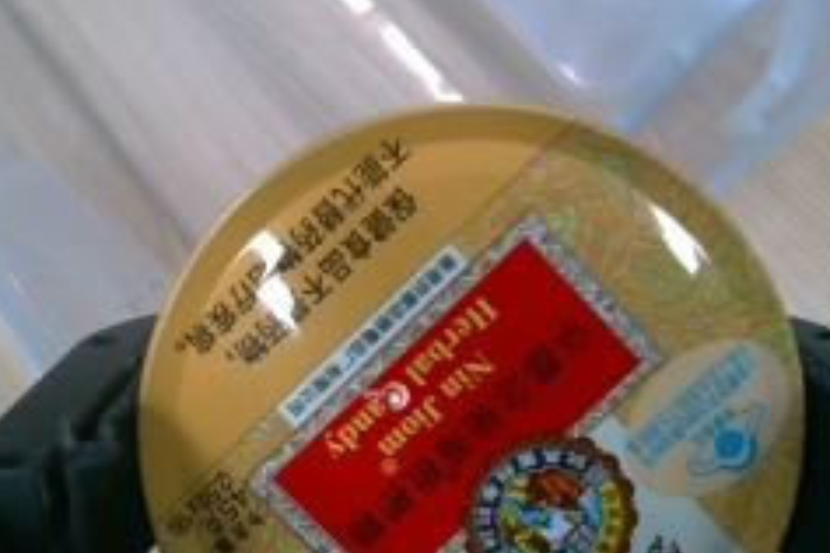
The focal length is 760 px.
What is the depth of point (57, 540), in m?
0.07
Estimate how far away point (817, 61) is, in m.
0.27
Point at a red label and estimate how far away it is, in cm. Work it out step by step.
Pixel: (520, 358)
Edges: (330, 535), (584, 299)
Size in pixels = √((584 - 330)² + (535 - 299)²) = 347 px
Actual size ≈ 3.3 cm
Distance = focal length · actual size / size in pixels = 760 · 3.3 / 347 = 7.2 cm
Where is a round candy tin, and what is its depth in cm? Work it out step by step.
Pixel: (471, 407)
Edges: (141, 411), (800, 411)
Size in pixels = 800 - 141 = 659 px
Actual size ≈ 6.4 cm
Distance = focal length · actual size / size in pixels = 760 · 6.4 / 659 = 7.4 cm
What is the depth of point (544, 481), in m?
0.07
